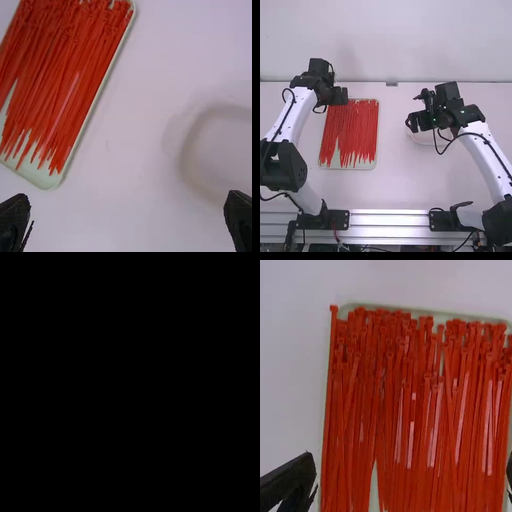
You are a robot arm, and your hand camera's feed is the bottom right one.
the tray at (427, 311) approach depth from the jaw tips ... 9.1 in.
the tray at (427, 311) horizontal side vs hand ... Right.
